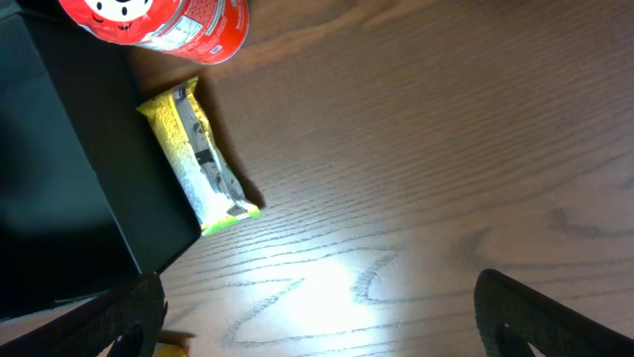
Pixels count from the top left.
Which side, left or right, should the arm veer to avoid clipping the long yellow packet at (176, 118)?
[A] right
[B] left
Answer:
A
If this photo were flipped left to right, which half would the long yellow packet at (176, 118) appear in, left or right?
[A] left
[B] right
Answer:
B
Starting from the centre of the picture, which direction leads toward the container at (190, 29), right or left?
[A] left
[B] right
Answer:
A
